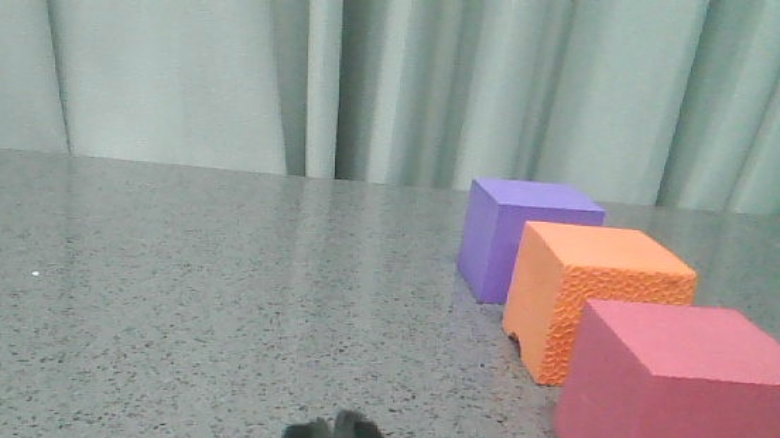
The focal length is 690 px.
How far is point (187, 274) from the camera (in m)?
0.398
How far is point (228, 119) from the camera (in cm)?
61.6
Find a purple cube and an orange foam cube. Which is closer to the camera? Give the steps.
Purple cube: pixel (502, 204), depth: about 37.8 cm
Orange foam cube: pixel (571, 264), depth: about 29.6 cm
Depths: 29.6 < 37.8
Closer: orange foam cube
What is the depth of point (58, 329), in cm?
32.4
